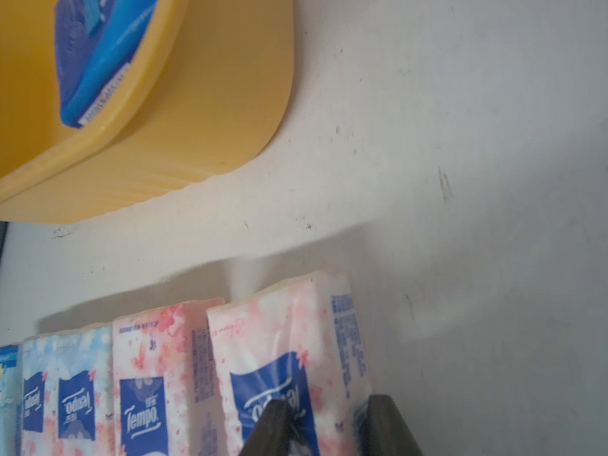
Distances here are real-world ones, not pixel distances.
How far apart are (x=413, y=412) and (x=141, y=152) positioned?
12.2cm

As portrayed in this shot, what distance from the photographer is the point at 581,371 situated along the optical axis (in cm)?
8.0

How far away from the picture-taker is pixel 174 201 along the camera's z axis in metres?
0.163

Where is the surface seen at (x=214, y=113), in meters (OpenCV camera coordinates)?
(-0.030, -0.036, 0.102)

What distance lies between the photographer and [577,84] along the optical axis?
0.087 meters

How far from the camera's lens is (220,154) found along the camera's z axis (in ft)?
0.402

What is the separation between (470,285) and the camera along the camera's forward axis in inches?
3.70

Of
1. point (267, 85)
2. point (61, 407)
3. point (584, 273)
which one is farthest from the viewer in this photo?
point (61, 407)

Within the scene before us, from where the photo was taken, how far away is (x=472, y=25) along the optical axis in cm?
10.2

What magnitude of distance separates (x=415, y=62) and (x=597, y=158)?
6.1 centimetres

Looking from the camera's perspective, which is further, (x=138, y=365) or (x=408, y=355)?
(x=138, y=365)

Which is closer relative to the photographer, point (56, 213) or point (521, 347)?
point (521, 347)

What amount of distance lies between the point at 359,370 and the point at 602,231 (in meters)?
0.076

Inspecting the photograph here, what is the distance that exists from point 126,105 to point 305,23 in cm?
9.1

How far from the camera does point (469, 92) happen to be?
10.0 centimetres

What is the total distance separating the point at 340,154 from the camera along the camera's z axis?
119mm

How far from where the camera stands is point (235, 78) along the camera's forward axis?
0.099 m

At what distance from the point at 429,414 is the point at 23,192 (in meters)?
0.175

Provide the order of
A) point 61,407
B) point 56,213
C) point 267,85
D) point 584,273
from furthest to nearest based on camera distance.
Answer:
point 56,213
point 61,407
point 267,85
point 584,273

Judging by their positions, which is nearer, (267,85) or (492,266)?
(492,266)

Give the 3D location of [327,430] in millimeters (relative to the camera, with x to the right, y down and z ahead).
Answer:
(6, 50, 79)

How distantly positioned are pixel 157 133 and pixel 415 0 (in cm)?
10.2

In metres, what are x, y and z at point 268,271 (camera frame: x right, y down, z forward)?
(-0.015, 0.018, 0.130)
